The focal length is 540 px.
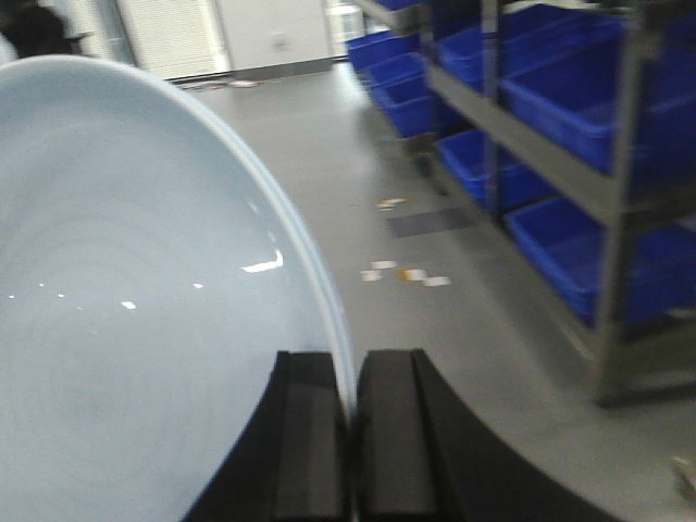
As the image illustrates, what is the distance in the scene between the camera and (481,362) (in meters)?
1.499

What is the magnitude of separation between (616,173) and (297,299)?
108.3 centimetres

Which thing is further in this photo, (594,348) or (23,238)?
(594,348)

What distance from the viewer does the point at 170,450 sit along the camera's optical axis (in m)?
0.161

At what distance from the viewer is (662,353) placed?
54.76 inches

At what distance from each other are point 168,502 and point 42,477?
42mm

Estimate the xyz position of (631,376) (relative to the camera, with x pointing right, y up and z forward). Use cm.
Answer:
(72.0, -33.9, 138.2)

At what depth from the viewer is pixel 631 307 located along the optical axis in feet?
4.192

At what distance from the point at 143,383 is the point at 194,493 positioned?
35mm

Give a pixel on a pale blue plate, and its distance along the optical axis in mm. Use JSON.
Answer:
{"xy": [141, 326], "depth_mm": 164}

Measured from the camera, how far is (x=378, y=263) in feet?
6.546

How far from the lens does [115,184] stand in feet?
0.531

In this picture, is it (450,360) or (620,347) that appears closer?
(620,347)

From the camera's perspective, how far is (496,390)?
1409mm

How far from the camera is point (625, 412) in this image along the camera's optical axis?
1311mm

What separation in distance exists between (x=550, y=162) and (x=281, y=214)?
1336mm

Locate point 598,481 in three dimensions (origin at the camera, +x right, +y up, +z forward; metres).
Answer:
(0.537, -0.509, 1.166)

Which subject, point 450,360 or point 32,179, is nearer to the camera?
point 32,179
